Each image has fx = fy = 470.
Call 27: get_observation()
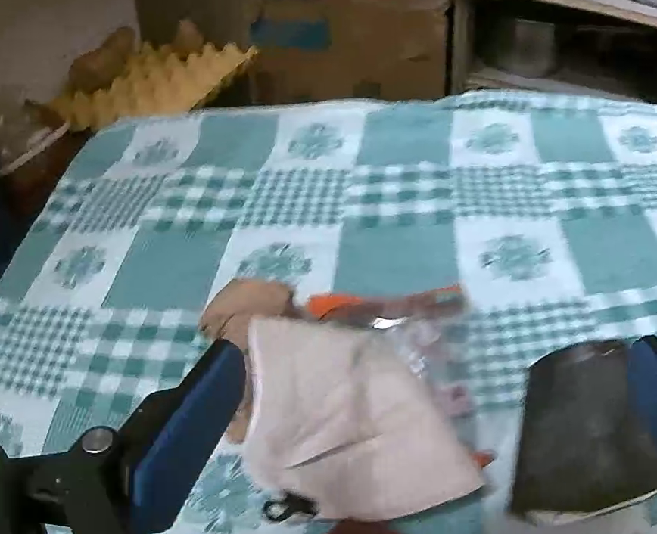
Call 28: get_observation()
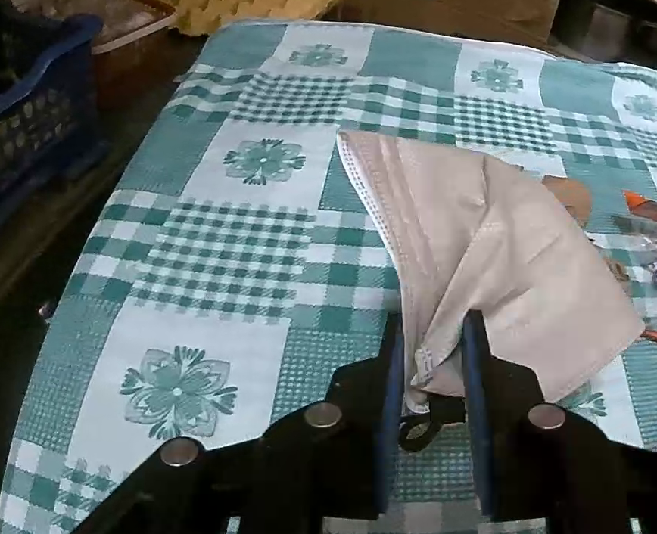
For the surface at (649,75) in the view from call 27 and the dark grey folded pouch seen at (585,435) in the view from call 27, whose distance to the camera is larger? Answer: surface at (649,75) in the view from call 27
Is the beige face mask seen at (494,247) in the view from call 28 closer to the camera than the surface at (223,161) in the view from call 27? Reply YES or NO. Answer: YES
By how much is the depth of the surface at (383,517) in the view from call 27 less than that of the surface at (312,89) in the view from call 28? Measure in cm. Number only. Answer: 16.3
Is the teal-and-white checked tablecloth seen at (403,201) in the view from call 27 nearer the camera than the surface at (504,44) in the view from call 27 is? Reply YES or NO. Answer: YES
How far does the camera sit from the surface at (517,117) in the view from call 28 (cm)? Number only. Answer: 33.3
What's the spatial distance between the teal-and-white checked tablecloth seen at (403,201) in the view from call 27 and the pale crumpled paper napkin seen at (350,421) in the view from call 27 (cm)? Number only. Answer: 20.2
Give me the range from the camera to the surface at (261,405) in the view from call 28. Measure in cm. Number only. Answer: 18.2
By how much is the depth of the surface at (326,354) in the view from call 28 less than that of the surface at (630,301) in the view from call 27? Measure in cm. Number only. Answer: 5.4
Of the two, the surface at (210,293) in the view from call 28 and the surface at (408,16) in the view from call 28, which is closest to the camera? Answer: surface at (210,293) in the view from call 28
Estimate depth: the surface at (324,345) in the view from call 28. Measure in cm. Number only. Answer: 20.1
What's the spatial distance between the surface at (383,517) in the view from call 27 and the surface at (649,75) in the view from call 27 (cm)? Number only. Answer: 92.7
